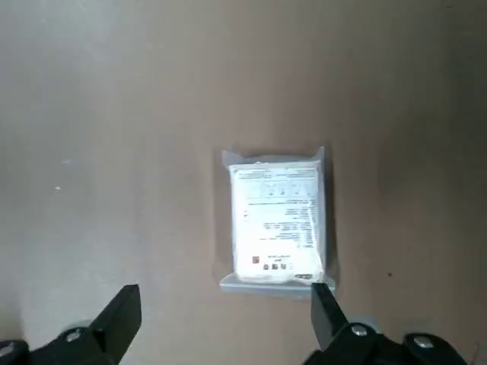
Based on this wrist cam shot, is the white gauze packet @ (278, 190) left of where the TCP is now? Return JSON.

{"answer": false}

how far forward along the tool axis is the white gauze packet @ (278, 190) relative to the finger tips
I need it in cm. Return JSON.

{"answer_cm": 8.1}

